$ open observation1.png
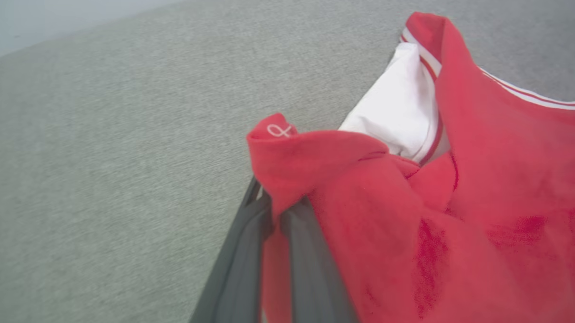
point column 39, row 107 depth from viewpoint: 21.0 centimetres.
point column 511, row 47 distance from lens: 22.9 centimetres.
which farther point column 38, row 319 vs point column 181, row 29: Point column 181, row 29.
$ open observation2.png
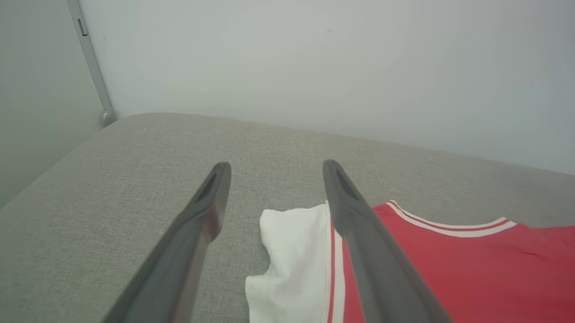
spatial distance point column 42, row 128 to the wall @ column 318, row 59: 59.5 centimetres.
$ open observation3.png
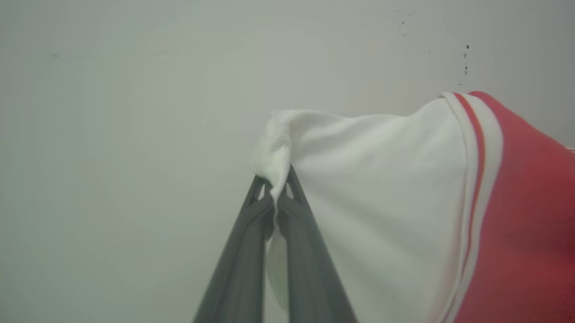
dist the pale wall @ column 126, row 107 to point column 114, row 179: 10.5 centimetres.
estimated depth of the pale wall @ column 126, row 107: 30.9 centimetres.
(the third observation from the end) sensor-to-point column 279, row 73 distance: 21.4 centimetres.
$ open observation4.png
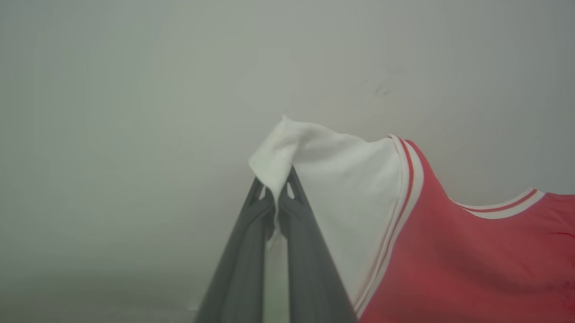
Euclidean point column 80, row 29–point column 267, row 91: 22.6 centimetres.
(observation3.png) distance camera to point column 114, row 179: 32.9 centimetres.
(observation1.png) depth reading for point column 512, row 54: 22.5 centimetres.
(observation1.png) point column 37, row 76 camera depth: 22.9 centimetres.
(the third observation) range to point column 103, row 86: 30.2 centimetres.
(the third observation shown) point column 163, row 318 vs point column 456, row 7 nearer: Point column 456, row 7.
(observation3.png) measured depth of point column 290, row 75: 29.9 centimetres.
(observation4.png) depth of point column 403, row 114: 32.2 centimetres.
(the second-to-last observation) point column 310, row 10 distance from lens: 28.2 centimetres.
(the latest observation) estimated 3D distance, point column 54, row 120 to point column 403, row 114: 46.3 centimetres.
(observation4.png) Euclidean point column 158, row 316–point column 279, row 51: 33.4 centimetres.
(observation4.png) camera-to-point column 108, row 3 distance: 24.5 centimetres.
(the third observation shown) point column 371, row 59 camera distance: 29.4 centimetres.
